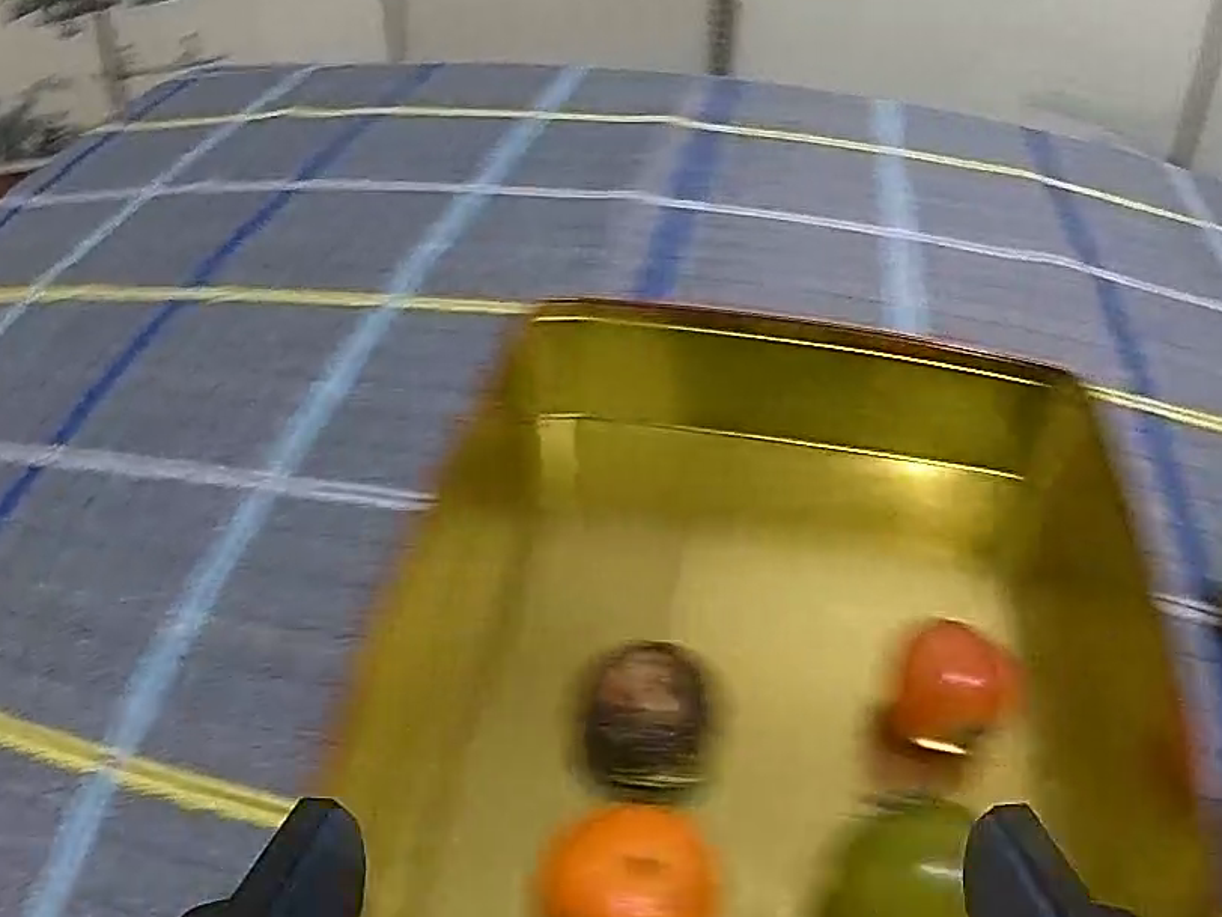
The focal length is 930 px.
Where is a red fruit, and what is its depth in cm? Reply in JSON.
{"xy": [950, 681], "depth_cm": 20.9}
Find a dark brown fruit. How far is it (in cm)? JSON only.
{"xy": [644, 717], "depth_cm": 20.6}
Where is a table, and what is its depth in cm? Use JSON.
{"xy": [54, 387], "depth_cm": 31.9}
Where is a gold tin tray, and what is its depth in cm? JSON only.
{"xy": [506, 523], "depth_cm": 26.8}
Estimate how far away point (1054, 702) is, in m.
0.237
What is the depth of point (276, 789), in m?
0.212
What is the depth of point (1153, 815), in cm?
18.3
